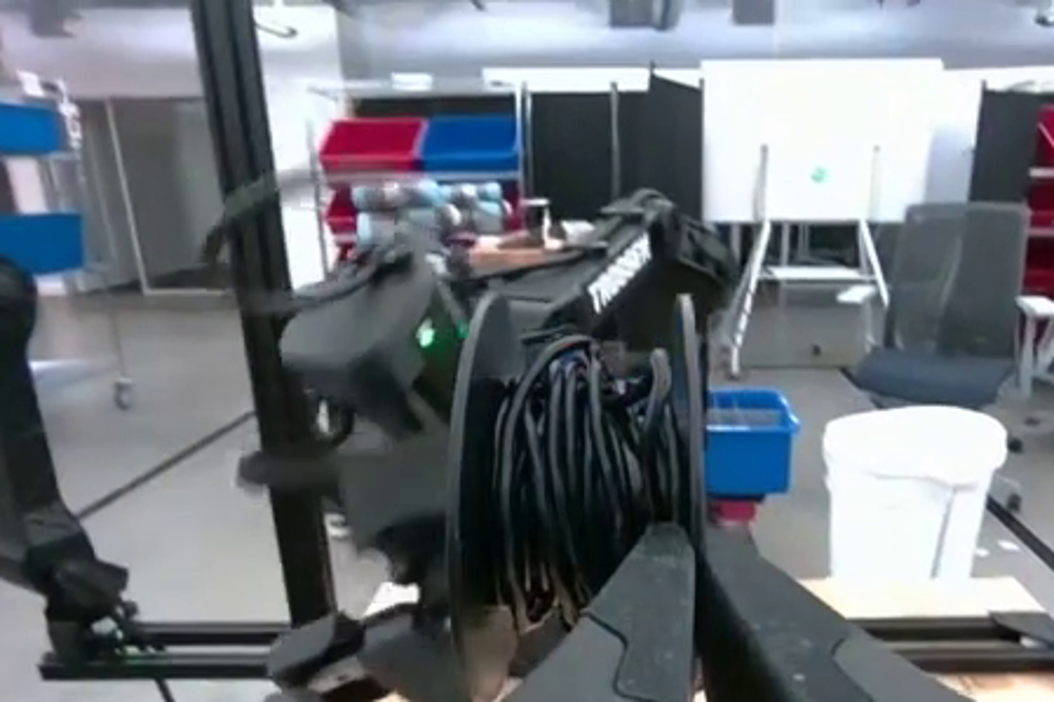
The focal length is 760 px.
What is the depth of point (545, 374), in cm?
12.6
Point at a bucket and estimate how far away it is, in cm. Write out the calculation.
Position in the image: (914, 459)
Opposite edges: (832, 494), (987, 494)
Apparent size = 987 - 832 = 155 px
True size ≈ 37.4 cm
Distance from the camera = focal length * true size / apparent size = 760 * 37.4 / 155 = 183.4 cm
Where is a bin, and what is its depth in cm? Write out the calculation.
Position in the image: (470, 144)
Opposite edges: (421, 145), (517, 145)
Apparent size = 517 - 421 = 96 px
True size ≈ 54.5 cm
Distance from the camera = focal length * true size / apparent size = 760 * 54.5 / 96 = 431.5 cm
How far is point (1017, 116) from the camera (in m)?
4.122
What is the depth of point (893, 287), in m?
3.150
